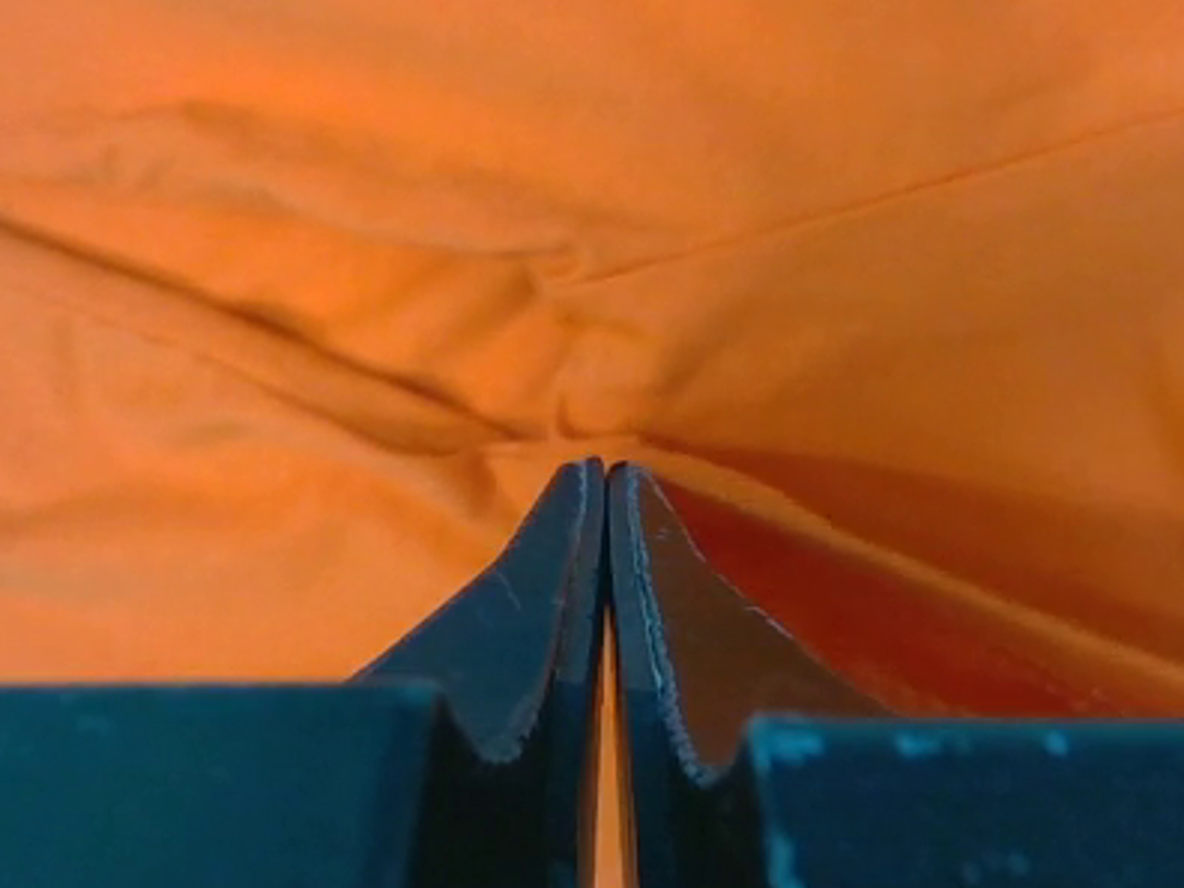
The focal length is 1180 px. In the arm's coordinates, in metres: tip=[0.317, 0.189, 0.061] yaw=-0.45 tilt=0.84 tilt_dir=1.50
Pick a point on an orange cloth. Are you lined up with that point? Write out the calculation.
Orange cloth: at (264, 88)
Spot straight below the gripper: (684, 452)
Offset right in the image ≈ -0.078 m
Offset up in the image ≈ 0.057 m
Image right, in the arm's axes = (cos(yaw), sin(yaw)) = (cos(-0.45), sin(-0.45)) = (0.900, -0.435)
Image up, in the arm's axes = (-sin(yaw), cos(yaw)) = (0.435, 0.900)
Move = offset right × image right + offset up × image up = -0.078 × (0.900, -0.435) + 0.057 × (0.435, 0.900) = (-0.045, 0.085) m
Target = tip + move = (0.317, 0.189) + (-0.045, 0.085) = (0.272, 0.274) m
Length of the move = √((-0.045)² + 0.085²) = 0.096 m
Lined up (within 0.02 m)? 0.096 ≥ 0.02, so no
